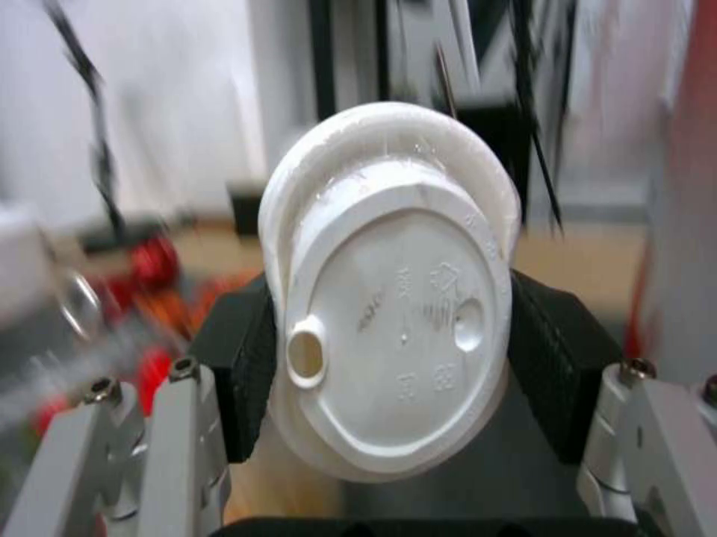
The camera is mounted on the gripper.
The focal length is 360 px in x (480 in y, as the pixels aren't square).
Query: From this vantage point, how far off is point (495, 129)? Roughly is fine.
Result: Roughly 243 centimetres.
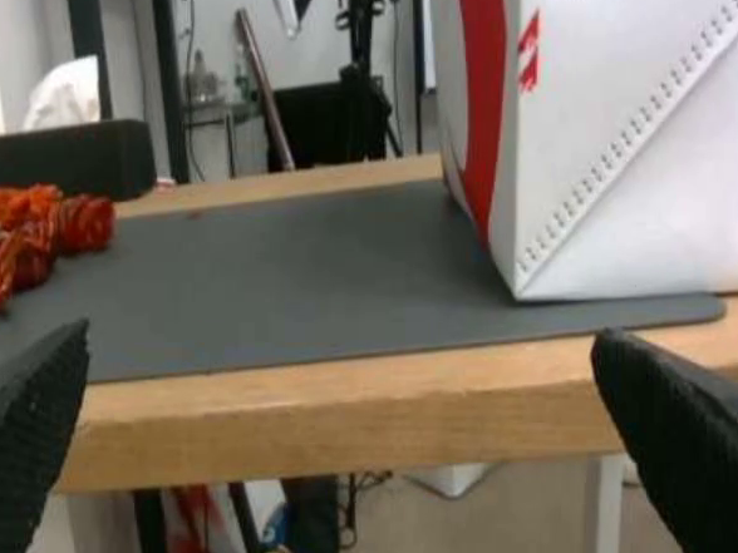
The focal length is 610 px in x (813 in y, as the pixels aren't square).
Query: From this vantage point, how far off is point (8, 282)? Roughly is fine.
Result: Roughly 32 centimetres.
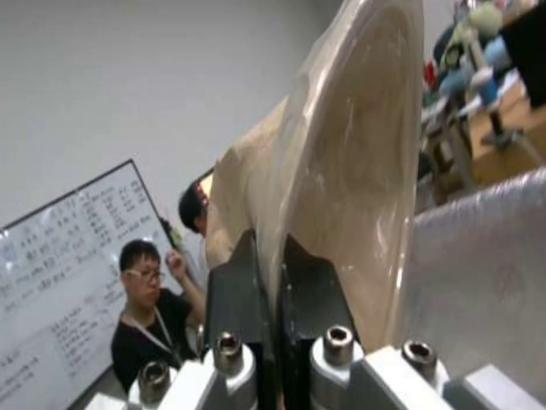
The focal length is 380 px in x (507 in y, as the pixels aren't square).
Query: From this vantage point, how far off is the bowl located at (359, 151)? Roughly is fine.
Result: Roughly 21 centimetres.
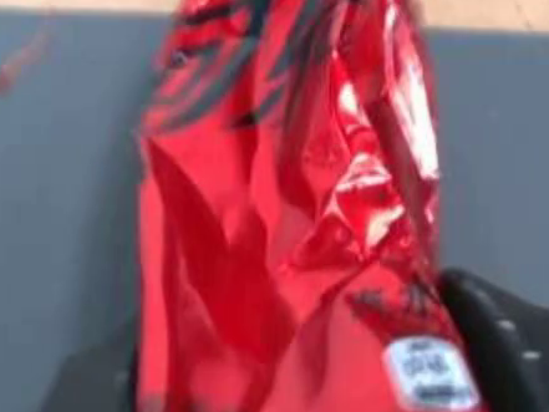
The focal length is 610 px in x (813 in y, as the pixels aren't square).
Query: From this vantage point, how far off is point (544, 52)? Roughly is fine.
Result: Roughly 25 centimetres.
